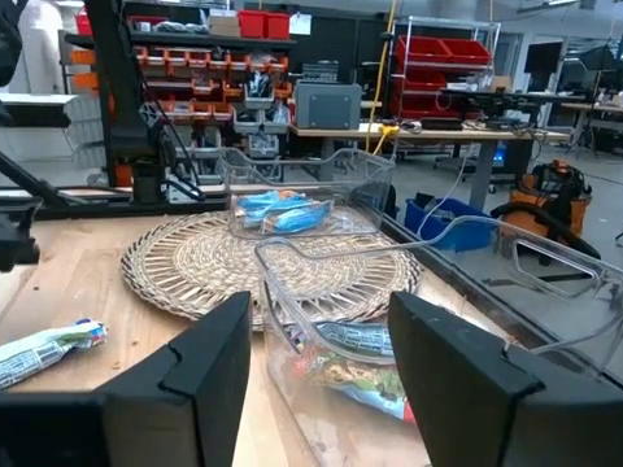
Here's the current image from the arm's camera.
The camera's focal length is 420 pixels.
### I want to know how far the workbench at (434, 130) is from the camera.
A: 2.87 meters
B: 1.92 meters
A

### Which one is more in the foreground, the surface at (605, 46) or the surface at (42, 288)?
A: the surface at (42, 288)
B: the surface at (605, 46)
A

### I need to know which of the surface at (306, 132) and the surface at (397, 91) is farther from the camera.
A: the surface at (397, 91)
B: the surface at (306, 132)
A

